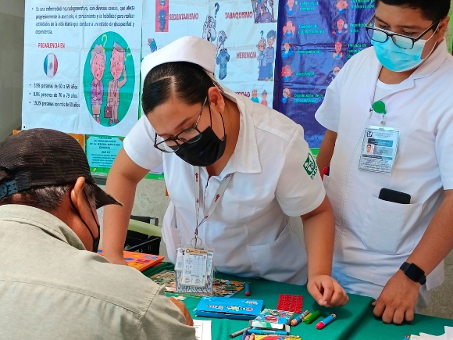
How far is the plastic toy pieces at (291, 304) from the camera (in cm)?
163.9
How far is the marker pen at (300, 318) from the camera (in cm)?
152.0
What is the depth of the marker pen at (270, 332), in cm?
141.1
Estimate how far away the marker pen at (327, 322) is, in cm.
149.7
